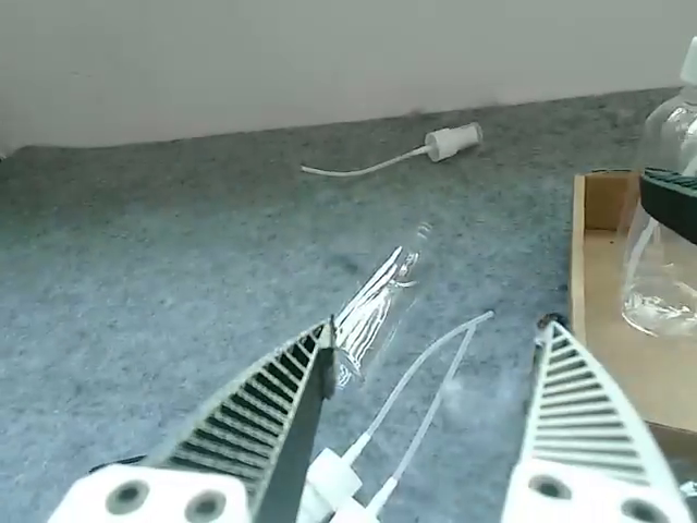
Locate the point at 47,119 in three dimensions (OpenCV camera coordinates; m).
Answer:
(-0.302, -0.143, 0.495)

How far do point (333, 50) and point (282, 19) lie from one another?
1.87 inches

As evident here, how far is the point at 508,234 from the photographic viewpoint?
1.036ft

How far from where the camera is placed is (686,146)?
0.733 feet

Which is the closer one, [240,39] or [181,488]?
[181,488]

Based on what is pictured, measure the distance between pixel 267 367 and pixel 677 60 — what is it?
0.434 metres

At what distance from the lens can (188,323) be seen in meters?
0.312

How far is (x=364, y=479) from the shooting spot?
0.732 ft

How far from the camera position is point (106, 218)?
413 mm

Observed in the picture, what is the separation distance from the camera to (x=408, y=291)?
0.297 metres

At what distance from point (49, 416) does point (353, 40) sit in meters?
0.345

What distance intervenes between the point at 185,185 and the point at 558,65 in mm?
326

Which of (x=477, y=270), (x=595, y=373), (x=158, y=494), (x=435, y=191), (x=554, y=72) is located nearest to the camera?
(x=158, y=494)

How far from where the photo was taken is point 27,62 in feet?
1.490

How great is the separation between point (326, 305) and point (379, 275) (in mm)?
39

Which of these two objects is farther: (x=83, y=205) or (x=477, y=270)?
(x=83, y=205)

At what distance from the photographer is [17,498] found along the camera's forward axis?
0.248 meters

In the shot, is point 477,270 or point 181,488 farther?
point 477,270

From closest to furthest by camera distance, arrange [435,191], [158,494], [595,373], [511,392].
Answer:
[158,494] → [595,373] → [511,392] → [435,191]

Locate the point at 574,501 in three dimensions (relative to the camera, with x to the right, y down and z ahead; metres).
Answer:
(0.032, 0.033, 0.069)

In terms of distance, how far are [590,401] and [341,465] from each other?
148 mm

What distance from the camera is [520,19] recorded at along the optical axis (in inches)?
14.99

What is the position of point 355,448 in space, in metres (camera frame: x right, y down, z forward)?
(0.004, 0.088, 0.234)
